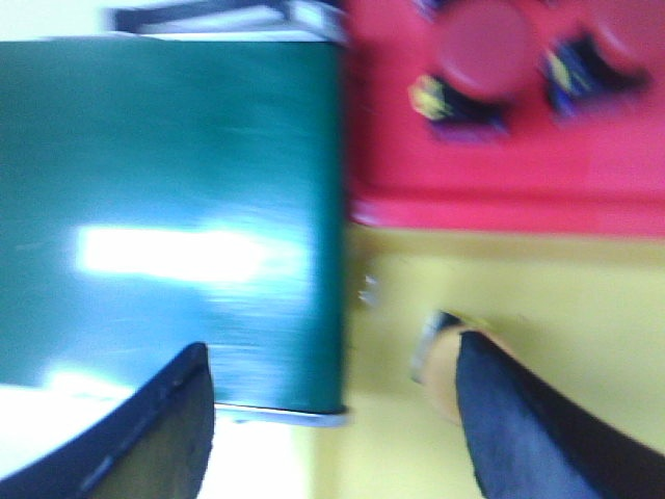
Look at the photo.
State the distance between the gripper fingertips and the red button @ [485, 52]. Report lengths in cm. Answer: It measures 14.3 centimeters.
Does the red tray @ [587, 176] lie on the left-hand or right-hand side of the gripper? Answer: For the red tray, it's right.
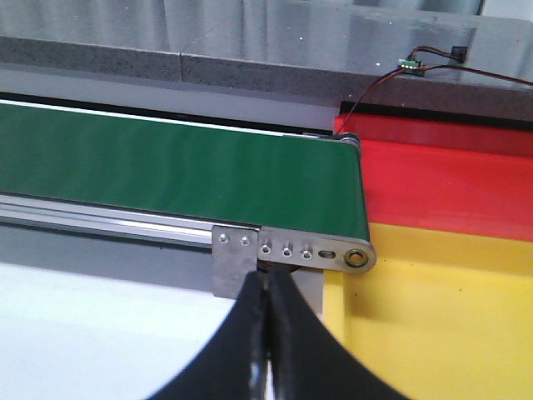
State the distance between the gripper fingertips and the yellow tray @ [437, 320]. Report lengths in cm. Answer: It measures 24.2 centimeters.
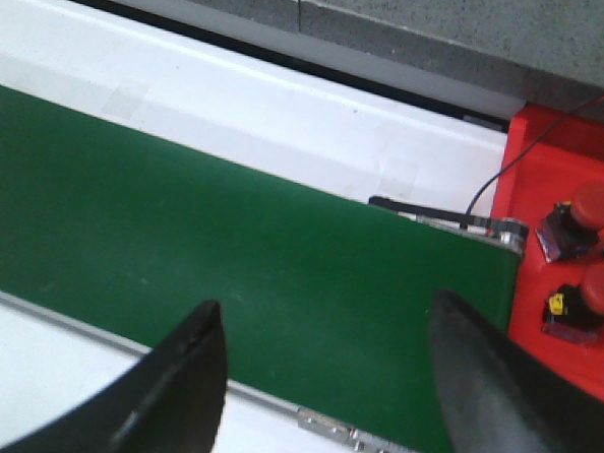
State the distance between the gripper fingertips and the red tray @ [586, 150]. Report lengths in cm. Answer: It measures 43.9 centimeters.
